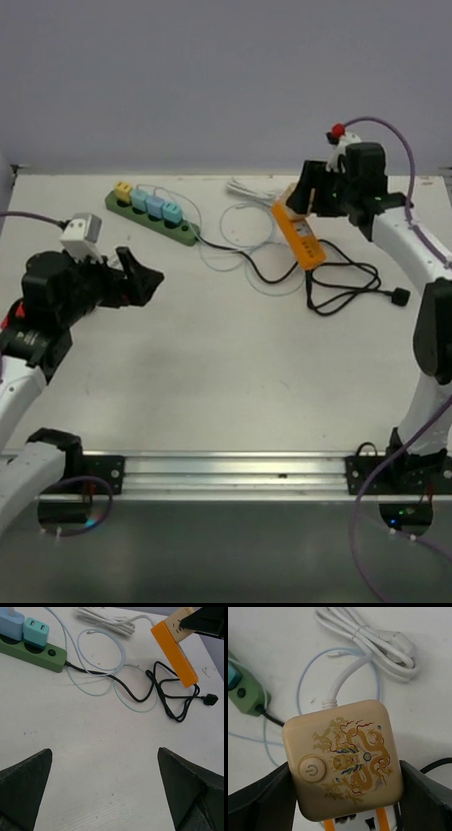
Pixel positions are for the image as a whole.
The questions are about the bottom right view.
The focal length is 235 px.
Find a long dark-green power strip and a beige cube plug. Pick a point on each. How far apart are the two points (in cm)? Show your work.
Long dark-green power strip: pixel (245, 698), depth ≈ 35.9 cm
Beige cube plug: pixel (343, 758), depth ≈ 11.6 cm
Offset in the image plane ≈ 17.4 cm
Depth offset = 35.9 − 11.6 = 24.3 cm
Total distance = √(offset in the image plane² + depth offset²) = √(17.4² + 24.3²) = 29.9 cm
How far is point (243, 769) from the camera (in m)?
0.387
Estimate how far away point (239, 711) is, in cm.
39.9
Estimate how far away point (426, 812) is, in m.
0.090
